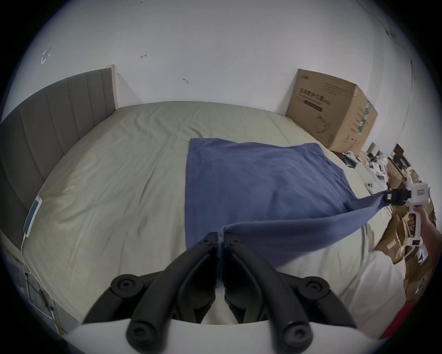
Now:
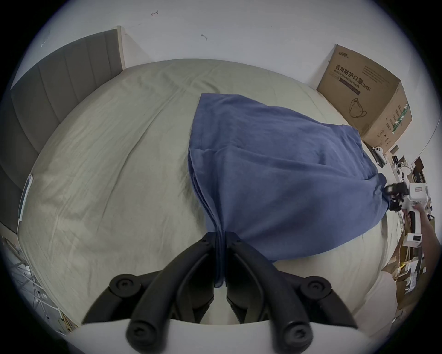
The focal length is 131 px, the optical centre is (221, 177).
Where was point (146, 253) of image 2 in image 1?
[167, 243]
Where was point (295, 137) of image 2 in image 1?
[259, 164]
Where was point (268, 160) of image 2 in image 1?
[238, 182]
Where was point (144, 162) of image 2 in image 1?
[158, 190]
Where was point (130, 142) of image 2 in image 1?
[144, 177]
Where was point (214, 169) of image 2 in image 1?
[204, 191]
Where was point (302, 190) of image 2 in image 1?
[262, 197]
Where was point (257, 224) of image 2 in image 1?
[233, 219]
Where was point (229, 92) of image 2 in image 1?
[209, 135]
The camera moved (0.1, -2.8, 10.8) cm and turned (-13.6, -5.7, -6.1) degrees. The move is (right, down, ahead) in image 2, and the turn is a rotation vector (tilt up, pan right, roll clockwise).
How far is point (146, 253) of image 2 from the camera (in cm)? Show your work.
Same point in image 1: (167, 243)
Lens distortion: too large to triangulate
Estimated depth ≈ 10.9 cm
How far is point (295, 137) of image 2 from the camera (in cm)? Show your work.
Same point in image 1: (259, 164)
Lens distortion: too large to triangulate
Estimated depth ≈ 24.1 cm
